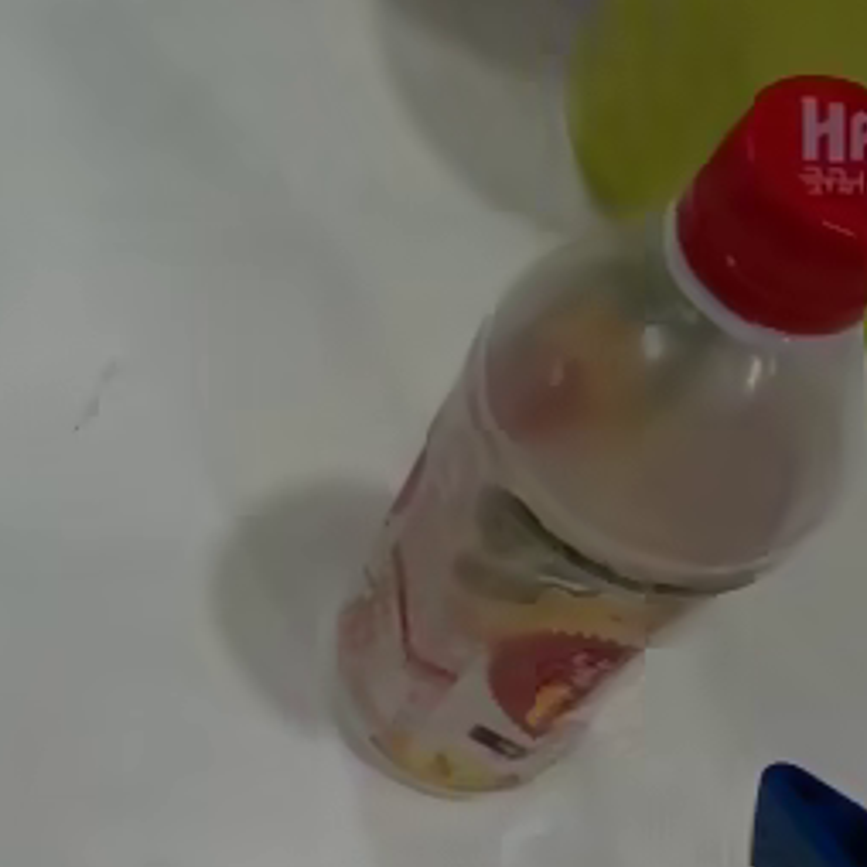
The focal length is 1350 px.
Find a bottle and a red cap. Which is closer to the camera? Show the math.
Bottle: at (619, 442), depth: about 20.8 cm
Red cap: at (817, 199), depth: about 17.5 cm
Comparison: 17.5 < 20.8
Closer to the camera: red cap
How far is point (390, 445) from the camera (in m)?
0.392
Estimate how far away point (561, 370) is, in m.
0.212
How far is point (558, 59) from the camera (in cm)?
48.3
